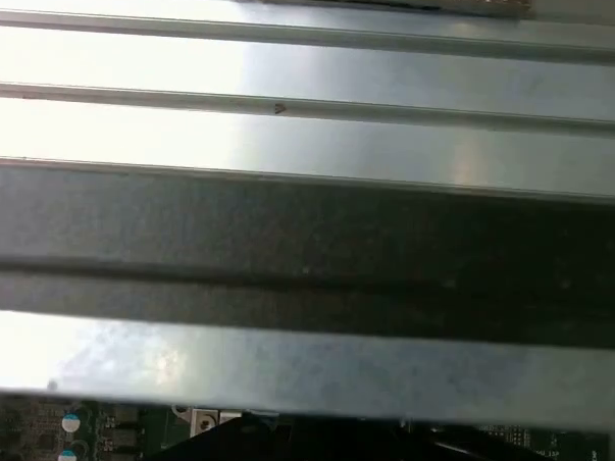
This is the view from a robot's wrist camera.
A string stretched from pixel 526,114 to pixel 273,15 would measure 14.2 centimetres.
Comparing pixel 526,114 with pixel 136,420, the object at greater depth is pixel 526,114.
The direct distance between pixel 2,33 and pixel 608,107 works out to 31.9 centimetres.
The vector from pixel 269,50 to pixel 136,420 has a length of 19.0 centimetres.
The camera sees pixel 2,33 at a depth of 21.1 centimetres.
